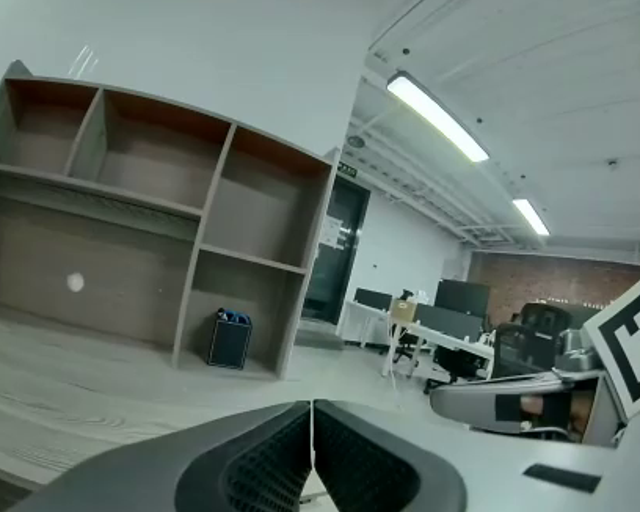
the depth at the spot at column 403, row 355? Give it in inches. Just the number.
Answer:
139.3
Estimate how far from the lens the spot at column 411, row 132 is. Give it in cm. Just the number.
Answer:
253.1
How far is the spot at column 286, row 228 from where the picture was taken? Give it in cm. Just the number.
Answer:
65.1
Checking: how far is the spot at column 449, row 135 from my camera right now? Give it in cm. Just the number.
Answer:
183.6
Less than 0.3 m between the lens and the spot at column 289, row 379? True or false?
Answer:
false
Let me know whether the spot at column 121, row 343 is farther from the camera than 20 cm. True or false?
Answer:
true
